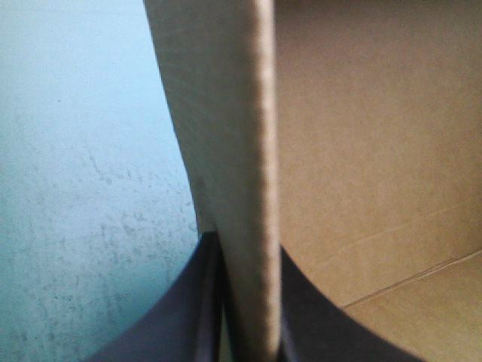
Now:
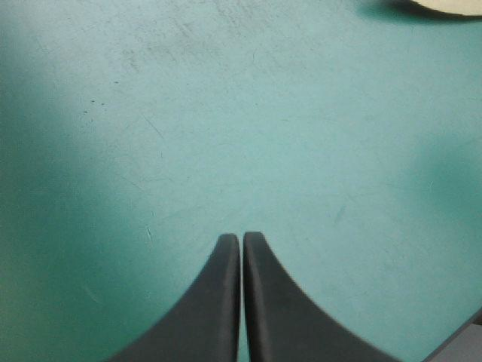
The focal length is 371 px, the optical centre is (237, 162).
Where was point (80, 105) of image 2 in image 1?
out of view
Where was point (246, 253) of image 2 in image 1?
on the gripper
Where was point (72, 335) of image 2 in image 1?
out of view
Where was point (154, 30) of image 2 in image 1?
[54, 300]
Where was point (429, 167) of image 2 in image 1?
out of view
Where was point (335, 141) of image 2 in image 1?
out of view
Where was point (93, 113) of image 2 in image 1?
out of view
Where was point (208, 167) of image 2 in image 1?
out of view
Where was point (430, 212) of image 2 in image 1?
out of view
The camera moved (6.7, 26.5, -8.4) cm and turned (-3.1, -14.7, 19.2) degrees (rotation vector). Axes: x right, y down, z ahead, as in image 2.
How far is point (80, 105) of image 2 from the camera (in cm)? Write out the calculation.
Match in image 1: out of view, so can't triangulate
Depth ≈ 35.5 cm
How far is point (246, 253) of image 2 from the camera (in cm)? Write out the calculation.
Match in image 1: it moves with the camera, so can't triangulate
Depth ≈ 10.1 cm
